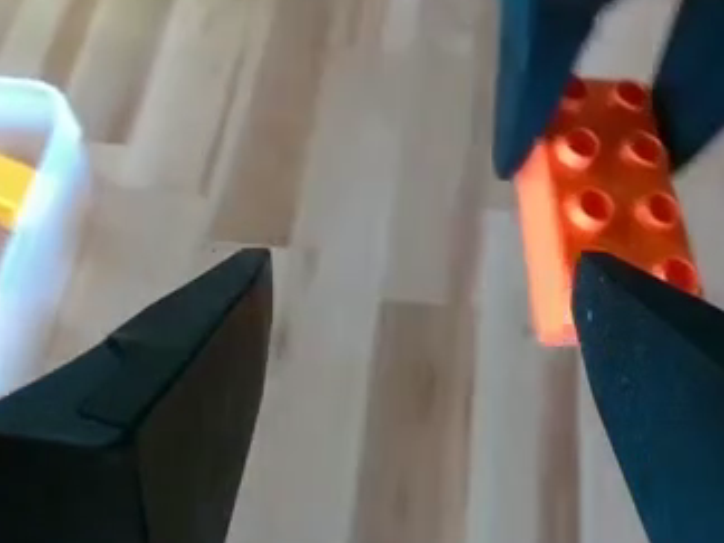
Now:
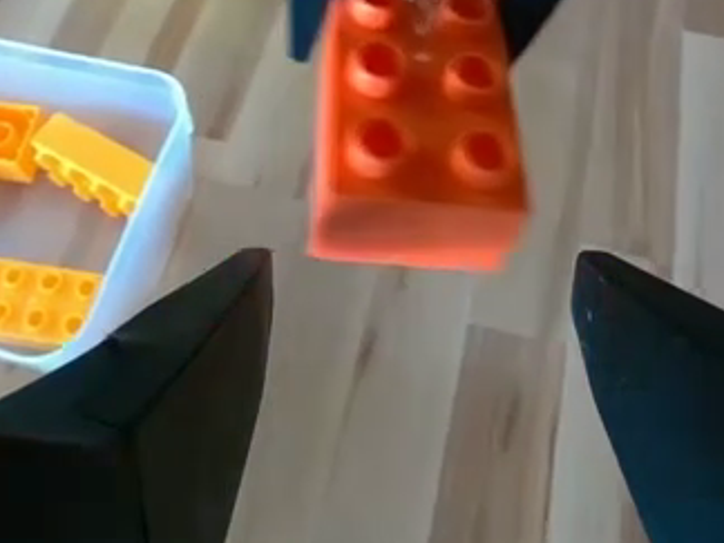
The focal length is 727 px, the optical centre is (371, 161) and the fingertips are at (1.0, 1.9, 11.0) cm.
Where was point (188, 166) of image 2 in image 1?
[82, 173]
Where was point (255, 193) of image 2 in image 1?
[157, 194]
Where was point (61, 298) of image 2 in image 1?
out of view
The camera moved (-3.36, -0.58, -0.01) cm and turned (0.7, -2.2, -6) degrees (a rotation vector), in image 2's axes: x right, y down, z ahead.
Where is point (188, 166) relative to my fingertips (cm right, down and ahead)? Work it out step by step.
In image 1: (82, 173)
Lens distortion: small
With the camera's turn undone = (82, 173) rotated by (-0.7, 2.2, 6) degrees = (114, 153)
Disparity in x = 114 − 188 = -74 px
Pixels from centre = 114 − 371 = -257 px
Depth = (focal length × move right − pixels from centre × move ahead) ÷ disparity = (727 × (-3.36) − (-257) × (-0.01)) ÷ (-74) = (-2442.72 − 2.57) ÷ (-74) = -2445.29 ÷ (-74) = 33.0 cm
Right of the camera = (x − centre x) × depth ÷ focal length = (188 − 371) × 33.0 ÷ 727 = -8.3 cm
Down from the camera = (y − centre y) × depth ÷ focal length = (166 − 161) × 33.0 ÷ 727 = 0.2 cm
From the fingertips = (right, down, depth) − fingertips = (-8.3, 0.2, 33.0) − (1.0, 1.9, 11.0) = (-9.3, -1.7, 22.0) cm
Is that point where the fingertips would close? no
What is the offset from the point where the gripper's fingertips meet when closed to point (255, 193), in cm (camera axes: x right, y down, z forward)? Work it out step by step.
In image 1: (157, 194)
Lens distortion: small
With the camera's turn undone = (157, 194) rotated by (-0.7, 2.2, 6) degrees = (184, 182)
Disparity in x = 184 − 255 = -71 px
Pixels from centre = 184 − 371 = -187 px
Depth = (focal length × move right − pixels from centre × move ahead) ÷ disparity = (727 × (-3.36) − (-187) × (-0.01)) ÷ (-71) = (-2442.72 − 1.87) ÷ (-71) = -2444.59 ÷ (-71) = 34.4 cm
Right of the camera = (x − centre x) × depth ÷ focal length = (255 − 371) × 34.4 ÷ 727 = -5.5 cm
Down from the camera = (y − centre y) × depth ÷ focal length = (193 − 161) × 34.4 ÷ 727 = 1.5 cm
From the fingertips = (right, down, depth) − fingertips = (-5.5, 1.5, 34.4) − (1.0, 1.9, 11.0) = (-6.5, -0.4, 23.4) cm
Is that point where the fingertips would close? no
